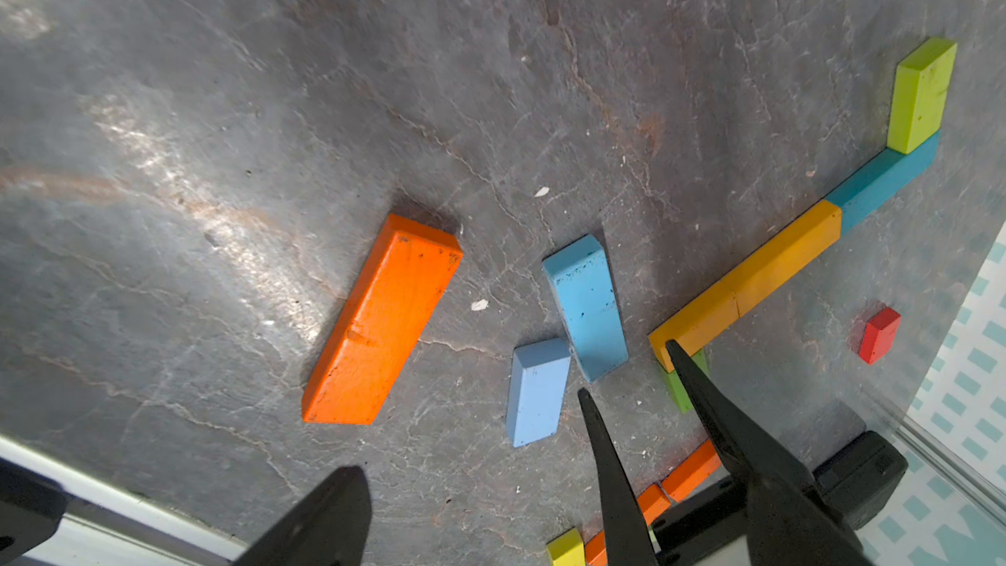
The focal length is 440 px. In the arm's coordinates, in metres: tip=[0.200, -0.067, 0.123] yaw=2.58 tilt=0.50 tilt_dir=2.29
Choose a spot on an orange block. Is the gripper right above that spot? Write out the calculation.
Orange block: pixel (414, 255)
Where the gripper would land: (435, 249)
Gap right in the picture ≈ -0.008 m
Gap up in the picture ≈ 0.000 m
Picture right, in the arm's axes = (cos(yaw), sin(yaw)) = (cos(2.58), sin(2.58)) = (-0.846, 0.533)
Picture up, in the arm's axes = (-sin(yaw), cos(yaw)) = (-0.533, -0.846)
Move = gap right × picture right + gap up × picture up = -0.008 × (-0.846, 0.533) + 0.000 × (-0.533, -0.846) = (0.007, -0.004) m
New position = tip + move = (0.200, -0.067) + (0.007, -0.004) = (0.207, -0.071) m
Length of the move = √(0.007² + (-0.004)²) = 0.008 m
Lined up (within 0.02 m)? 0.008 < 0.02, so yes
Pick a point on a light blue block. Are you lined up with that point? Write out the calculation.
Light blue block: pixel (576, 269)
Where the gripper would land: (435, 249)
Gap right in the picture ≈ 0.062 m
Gap up in the picture ≈ -0.032 m
Picture right, in the arm's axes = (cos(yaw), sin(yaw)) = (cos(2.58), sin(2.58)) = (-0.846, 0.533)
Picture up, in the arm's axes = (-sin(yaw), cos(yaw)) = (-0.533, -0.846)
Move = gap right × picture right + gap up × picture up = 0.062 × (-0.846, 0.533) + (-0.032) × (-0.533, -0.846) = (-0.035, 0.060) m
New position = tip + move = (0.200, -0.067) + (-0.035, 0.060) = (0.165, -0.007) m
Length of the move = √((-0.035)² + 0.060²) = 0.069 m
Lined up (within 0.02 m)? 0.069 ≥ 0.02, so no
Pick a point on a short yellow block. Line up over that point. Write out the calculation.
Short yellow block: pixel (568, 545)
Where the gripper would land: (435, 249)
Gap right in the picture ≈ 0.065 m
Gap up in the picture ≈ -0.306 m
Picture right, in the arm's axes = (cos(yaw), sin(yaw)) = (cos(2.58), sin(2.58)) = (-0.846, 0.533)
Picture up, in the arm's axes = (-sin(yaw), cos(yaw)) = (-0.533, -0.846)
Move = gap right × picture right + gap up × picture up = 0.065 × (-0.846, 0.533) + (-0.306) × (-0.533, -0.846) = (0.108, 0.294) m
New position = tip + move = (0.200, -0.067) + (0.108, 0.294) = (0.308, 0.227) m
Length of the move = √(0.108² + 0.294²) = 0.313 m
Lined up before the move (within 0.02 m)? 0.313 ≥ 0.02, so no
